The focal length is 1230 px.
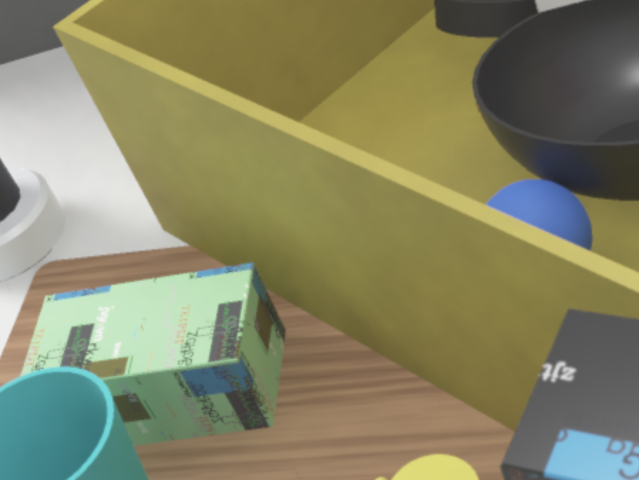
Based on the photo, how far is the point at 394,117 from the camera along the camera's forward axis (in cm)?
86.7

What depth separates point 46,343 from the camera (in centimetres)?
71.4

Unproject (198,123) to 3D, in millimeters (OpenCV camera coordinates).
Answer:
(-65, -63, 681)

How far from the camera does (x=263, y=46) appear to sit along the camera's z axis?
0.849 m

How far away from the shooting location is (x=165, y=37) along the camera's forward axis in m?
0.792

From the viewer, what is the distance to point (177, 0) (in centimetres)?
78.8

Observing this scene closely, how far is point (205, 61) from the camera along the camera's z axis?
0.820 metres

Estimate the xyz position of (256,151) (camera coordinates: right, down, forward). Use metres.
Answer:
(-0.032, -0.046, 0.649)

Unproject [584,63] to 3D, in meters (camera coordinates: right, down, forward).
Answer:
(0.174, -0.117, 0.803)

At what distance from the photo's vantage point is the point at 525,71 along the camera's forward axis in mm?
790

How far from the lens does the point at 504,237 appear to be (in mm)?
517

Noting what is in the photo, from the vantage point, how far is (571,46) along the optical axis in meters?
0.802
